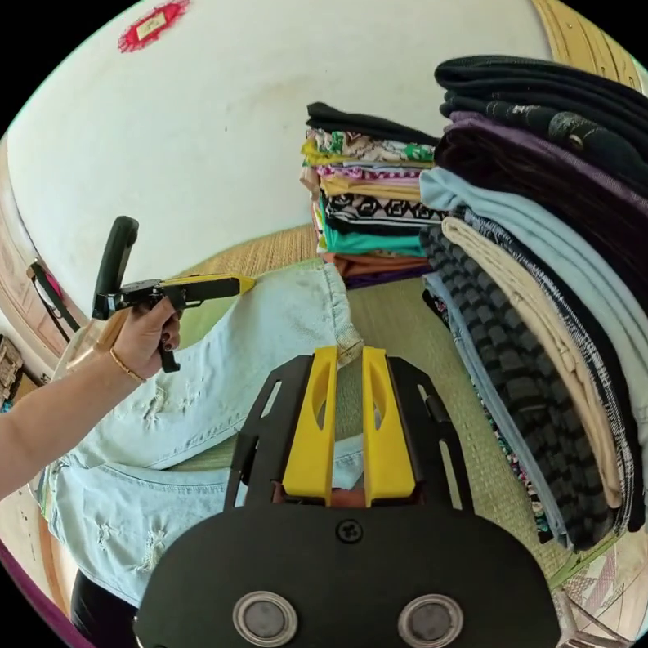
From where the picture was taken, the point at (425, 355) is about 33.4 cm away.
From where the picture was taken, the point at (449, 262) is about 27.4 cm away.
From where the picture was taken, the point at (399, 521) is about 3.9 cm away.
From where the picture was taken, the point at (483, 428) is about 22.7 cm away.
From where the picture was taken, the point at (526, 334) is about 15.8 cm away.
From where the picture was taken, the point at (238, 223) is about 80.3 cm away.
